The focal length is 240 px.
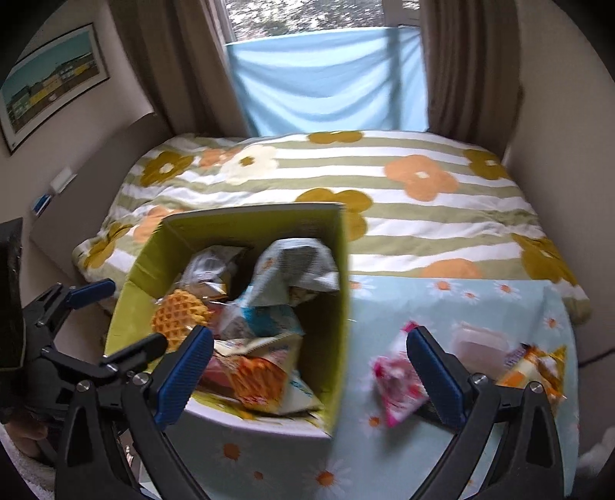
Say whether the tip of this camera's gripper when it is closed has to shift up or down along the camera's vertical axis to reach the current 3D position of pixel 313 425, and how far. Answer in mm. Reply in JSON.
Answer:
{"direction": "down", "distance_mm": 115}

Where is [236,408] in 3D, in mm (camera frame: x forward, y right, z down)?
(207, -76, 154)

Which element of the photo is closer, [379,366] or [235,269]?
[379,366]

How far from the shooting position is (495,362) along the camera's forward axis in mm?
217

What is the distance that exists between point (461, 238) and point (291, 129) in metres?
1.177

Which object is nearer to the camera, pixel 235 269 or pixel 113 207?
pixel 235 269

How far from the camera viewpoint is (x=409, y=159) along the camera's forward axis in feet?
2.702

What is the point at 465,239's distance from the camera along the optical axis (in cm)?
57.6

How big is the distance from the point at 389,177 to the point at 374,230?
0.878 ft

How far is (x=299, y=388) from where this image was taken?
0.776 ft

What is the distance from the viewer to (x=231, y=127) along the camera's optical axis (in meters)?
1.257

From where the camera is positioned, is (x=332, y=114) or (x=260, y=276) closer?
(x=260, y=276)

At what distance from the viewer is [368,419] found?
0.241m

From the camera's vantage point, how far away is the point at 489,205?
63.7cm

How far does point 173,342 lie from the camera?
245 millimetres

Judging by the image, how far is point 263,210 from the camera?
0.303 metres

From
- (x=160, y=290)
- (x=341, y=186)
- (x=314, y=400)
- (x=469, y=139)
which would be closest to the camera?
(x=314, y=400)

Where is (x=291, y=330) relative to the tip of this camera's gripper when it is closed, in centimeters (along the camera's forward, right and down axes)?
(12.9, -1.9, 4.0)

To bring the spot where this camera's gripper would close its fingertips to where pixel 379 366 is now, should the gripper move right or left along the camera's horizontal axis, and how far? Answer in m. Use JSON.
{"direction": "right", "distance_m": 0.084}

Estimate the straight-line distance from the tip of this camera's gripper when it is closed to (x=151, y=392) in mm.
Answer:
89

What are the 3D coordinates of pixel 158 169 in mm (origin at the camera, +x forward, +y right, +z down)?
(982, -779, -483)

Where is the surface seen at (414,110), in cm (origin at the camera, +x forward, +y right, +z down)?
(106.4, 61.7, -88.6)

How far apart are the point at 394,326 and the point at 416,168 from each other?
721 mm

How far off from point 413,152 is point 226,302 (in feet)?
3.046

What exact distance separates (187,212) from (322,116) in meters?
1.206

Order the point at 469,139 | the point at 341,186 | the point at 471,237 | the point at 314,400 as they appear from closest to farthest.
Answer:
the point at 314,400
the point at 471,237
the point at 341,186
the point at 469,139
